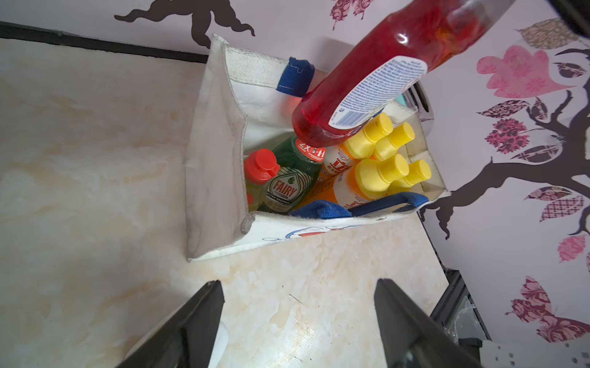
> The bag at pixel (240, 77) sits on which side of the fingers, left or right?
Left.
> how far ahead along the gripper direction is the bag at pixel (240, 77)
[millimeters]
142 millimeters.
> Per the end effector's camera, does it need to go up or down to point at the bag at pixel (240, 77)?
Up.
